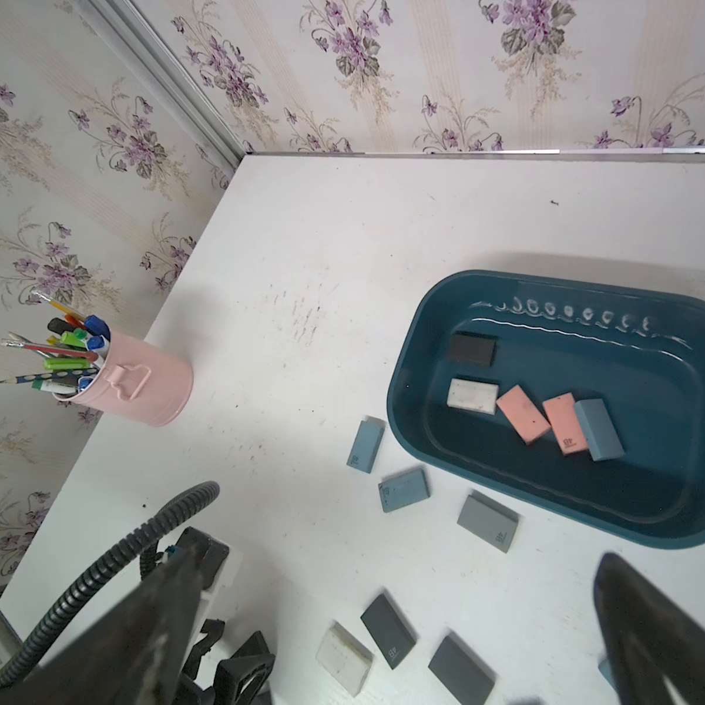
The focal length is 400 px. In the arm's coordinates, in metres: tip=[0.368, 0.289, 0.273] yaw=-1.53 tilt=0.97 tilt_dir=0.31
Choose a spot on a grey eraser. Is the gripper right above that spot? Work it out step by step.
Grey eraser: at (488, 520)
Where the gripper would land: (511, 564)
Offset right in the picture ≈ -0.014 m
Offset up in the picture ≈ 0.031 m
Picture right, in the arm's axes = (cos(yaw), sin(yaw)) = (cos(-1.53), sin(-1.53)) = (0.041, -0.999)
Picture up, in the arm's axes = (-sin(yaw), cos(yaw)) = (0.999, 0.041)
Move = offset right × picture right + offset up × picture up = -0.014 × (0.041, -0.999) + 0.031 × (0.999, 0.041) = (0.030, 0.015) m
Target = tip + move = (0.368, 0.289) + (0.030, 0.015) = (0.398, 0.304) m
Length of the move = √(0.030² + 0.015²) = 0.034 m
Lined up (within 0.02 m)? 0.034 ≥ 0.02, so no
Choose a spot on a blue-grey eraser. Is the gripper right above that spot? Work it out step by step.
Blue-grey eraser: at (363, 451)
Where the gripper would land: (511, 564)
Offset right in the picture ≈ -0.130 m
Offset up in the picture ≈ 0.092 m
Picture right, in the arm's axes = (cos(yaw), sin(yaw)) = (cos(-1.53), sin(-1.53)) = (0.041, -0.999)
Picture up, in the arm's axes = (-sin(yaw), cos(yaw)) = (0.999, 0.041)
Move = offset right × picture right + offset up × picture up = -0.130 × (0.041, -0.999) + 0.092 × (0.999, 0.041) = (0.087, 0.134) m
Target = tip + move = (0.368, 0.289) + (0.087, 0.134) = (0.455, 0.423) m
Length of the move = √(0.087² + 0.134²) = 0.160 m
Lined up (within 0.02 m)? 0.160 ≥ 0.02, so no
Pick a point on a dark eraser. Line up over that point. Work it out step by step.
Dark eraser: at (394, 640)
Where the gripper would land: (511, 564)
Offset right in the picture ≈ -0.098 m
Offset up in the picture ≈ -0.052 m
Picture right, in the arm's axes = (cos(yaw), sin(yaw)) = (cos(-1.53), sin(-1.53)) = (0.041, -0.999)
Picture up, in the arm's axes = (-sin(yaw), cos(yaw)) = (0.999, 0.041)
Move = offset right × picture right + offset up × picture up = -0.098 × (0.041, -0.999) + (-0.052) × (0.999, 0.041) = (-0.056, 0.096) m
Target = tip + move = (0.368, 0.289) + (-0.056, 0.096) = (0.312, 0.385) m
Length of the move = √((-0.056)² + 0.096²) = 0.111 m
Lined up before moving (within 0.02 m)? 0.111 ≥ 0.02, so no
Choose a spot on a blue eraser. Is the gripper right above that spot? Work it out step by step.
Blue eraser: at (606, 449)
Where the gripper would land: (511, 564)
Offset right in the picture ≈ 0.082 m
Offset up in the picture ≈ 0.076 m
Picture right, in the arm's axes = (cos(yaw), sin(yaw)) = (cos(-1.53), sin(-1.53)) = (0.041, -0.999)
Picture up, in the arm's axes = (-sin(yaw), cos(yaw)) = (0.999, 0.041)
Move = offset right × picture right + offset up × picture up = 0.082 × (0.041, -0.999) + 0.076 × (0.999, 0.041) = (0.079, -0.079) m
Target = tip + move = (0.368, 0.289) + (0.079, -0.079) = (0.447, 0.210) m
Length of the move = √(0.079² + (-0.079)²) = 0.112 m
Lined up (within 0.02 m)? 0.112 ≥ 0.02, so no
